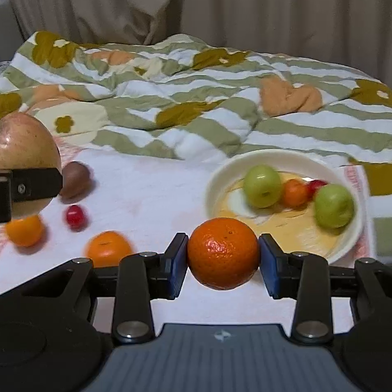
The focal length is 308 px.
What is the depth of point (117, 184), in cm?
43.8
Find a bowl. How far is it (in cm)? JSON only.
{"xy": [282, 159], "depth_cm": 43.8}
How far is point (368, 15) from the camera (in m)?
1.192
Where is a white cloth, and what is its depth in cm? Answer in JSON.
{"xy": [151, 195], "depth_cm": 42.1}
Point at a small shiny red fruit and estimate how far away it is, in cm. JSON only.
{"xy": [76, 214], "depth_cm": 36.5}
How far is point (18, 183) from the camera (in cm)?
12.6
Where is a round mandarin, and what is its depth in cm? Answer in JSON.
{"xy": [224, 252], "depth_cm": 11.8}
